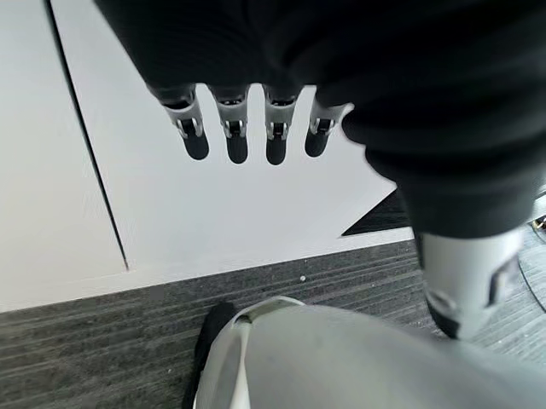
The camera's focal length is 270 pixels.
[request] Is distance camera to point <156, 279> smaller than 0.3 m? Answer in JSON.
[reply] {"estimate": false}
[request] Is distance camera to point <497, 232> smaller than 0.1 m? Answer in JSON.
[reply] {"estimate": true}
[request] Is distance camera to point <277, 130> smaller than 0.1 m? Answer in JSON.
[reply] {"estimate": false}
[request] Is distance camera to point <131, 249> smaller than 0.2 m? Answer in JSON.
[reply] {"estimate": false}
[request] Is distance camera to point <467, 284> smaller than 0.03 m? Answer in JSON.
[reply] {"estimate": false}
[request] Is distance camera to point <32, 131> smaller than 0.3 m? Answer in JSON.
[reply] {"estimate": true}
